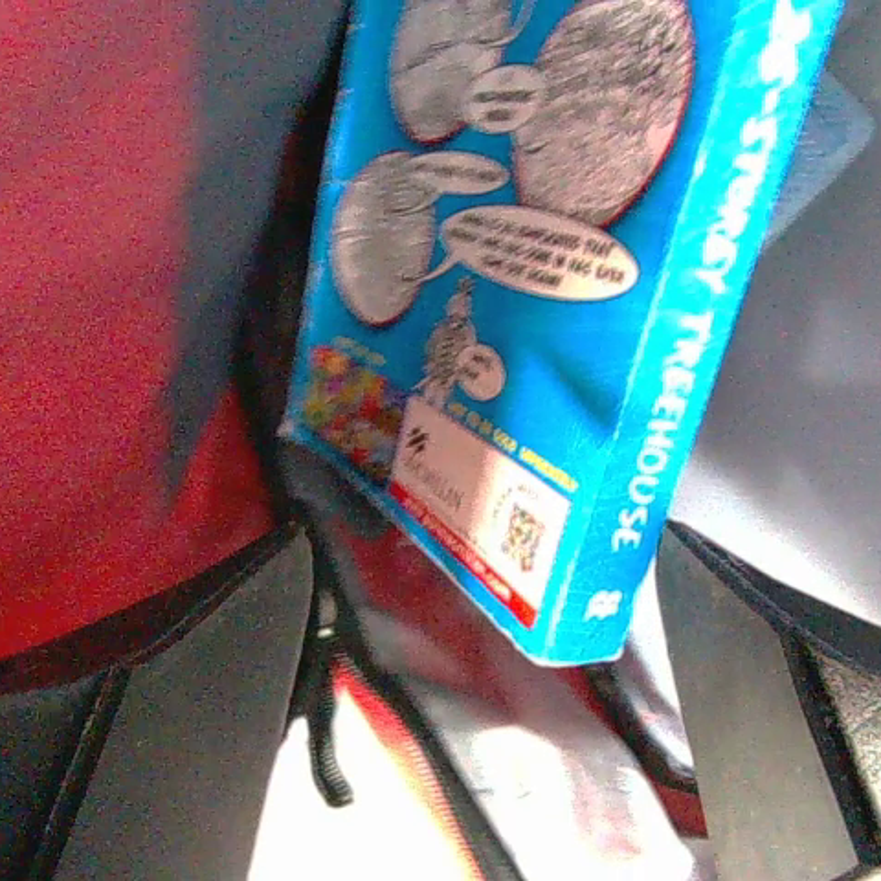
L/R offset to the blue book at (555,173) from the tips? Roughly is fine. Tell me briefly.
Probably 14 mm right.
